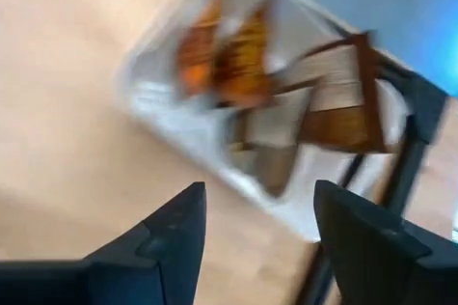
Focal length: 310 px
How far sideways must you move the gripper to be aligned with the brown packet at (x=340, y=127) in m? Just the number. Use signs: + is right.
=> +0.065
